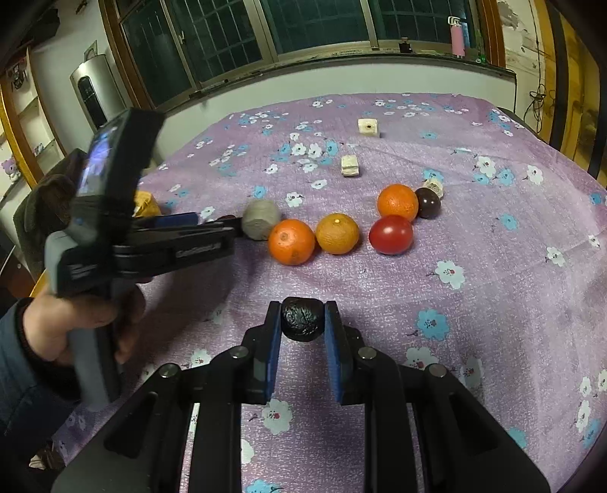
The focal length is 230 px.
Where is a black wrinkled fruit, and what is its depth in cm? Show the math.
Location: (302, 317)
Edges: (302, 297), (302, 342)
Size in pixels = 342 - 297 = 45 px
Real size ≈ 2.1 cm
Distance = focal length × real size / size in pixels = 230 × 2.1 / 45 = 10.7 cm
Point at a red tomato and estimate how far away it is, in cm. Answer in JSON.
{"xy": [391, 234], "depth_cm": 14.7}
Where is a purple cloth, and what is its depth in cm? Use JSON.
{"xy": [474, 322], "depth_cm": 10.8}
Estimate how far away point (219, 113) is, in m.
1.272
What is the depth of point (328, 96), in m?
0.510
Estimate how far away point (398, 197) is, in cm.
16.0
